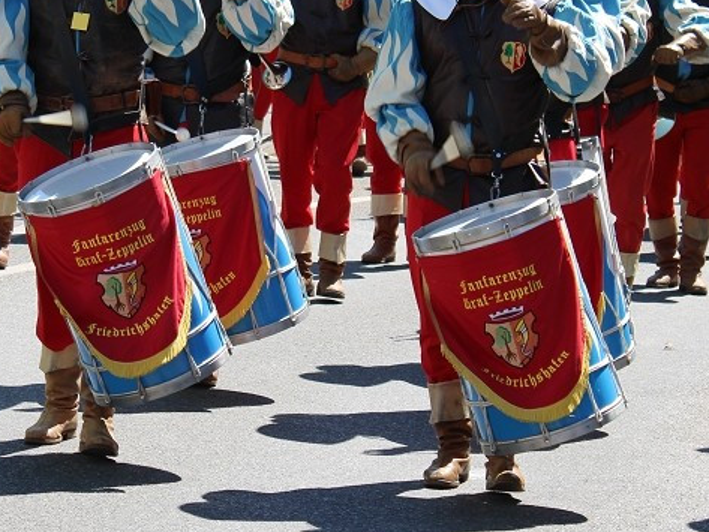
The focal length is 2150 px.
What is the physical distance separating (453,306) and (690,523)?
1.08 meters

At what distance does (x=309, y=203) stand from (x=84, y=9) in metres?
3.95

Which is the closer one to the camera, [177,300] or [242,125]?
[177,300]

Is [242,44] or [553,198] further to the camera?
[242,44]

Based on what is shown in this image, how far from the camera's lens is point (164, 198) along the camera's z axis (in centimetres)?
730

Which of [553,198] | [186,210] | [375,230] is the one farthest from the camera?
[375,230]

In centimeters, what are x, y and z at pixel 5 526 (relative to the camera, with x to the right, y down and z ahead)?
(-109, 81, 669)

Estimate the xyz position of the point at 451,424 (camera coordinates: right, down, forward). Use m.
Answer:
(0.34, 0.55, 7.55)

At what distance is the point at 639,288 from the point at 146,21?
5.58m

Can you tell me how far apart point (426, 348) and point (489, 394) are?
0.46 metres

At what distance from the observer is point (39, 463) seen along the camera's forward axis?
25.0 feet

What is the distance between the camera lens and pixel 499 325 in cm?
694

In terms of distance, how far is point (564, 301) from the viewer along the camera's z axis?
698 cm

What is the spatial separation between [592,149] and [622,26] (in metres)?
2.00

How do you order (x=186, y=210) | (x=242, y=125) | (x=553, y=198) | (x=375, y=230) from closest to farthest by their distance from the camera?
(x=553, y=198) < (x=186, y=210) < (x=242, y=125) < (x=375, y=230)

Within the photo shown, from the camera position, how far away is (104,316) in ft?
23.9

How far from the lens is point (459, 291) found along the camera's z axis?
6.93 m

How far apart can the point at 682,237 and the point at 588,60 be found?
212 inches

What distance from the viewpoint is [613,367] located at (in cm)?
749

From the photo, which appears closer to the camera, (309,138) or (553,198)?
(553,198)

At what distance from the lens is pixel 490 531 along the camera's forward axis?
695cm

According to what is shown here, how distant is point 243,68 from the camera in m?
10.5

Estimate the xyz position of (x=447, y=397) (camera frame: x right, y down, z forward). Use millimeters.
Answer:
(320, 455, 7499)
